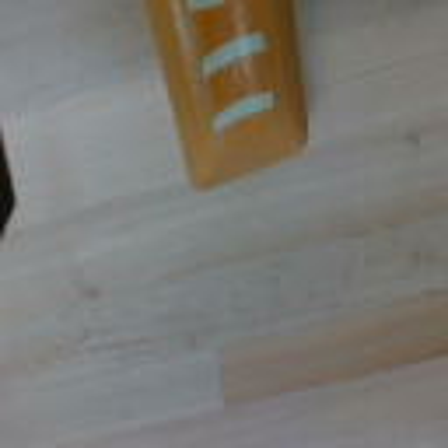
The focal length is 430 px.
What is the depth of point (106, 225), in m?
0.19
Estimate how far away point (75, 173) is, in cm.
17.5
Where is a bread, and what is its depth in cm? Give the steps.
Pixel: (232, 85)
Opposite edges: (169, 96), (299, 70)
Span in the image = √((299 − 169)² + (96 − 70)²) = 133 px
True span ≈ 4.5 cm
Distance = focal length × true span / span in the image = 430 × 4.5 / 133 = 14.5 cm
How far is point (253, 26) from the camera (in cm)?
13.3
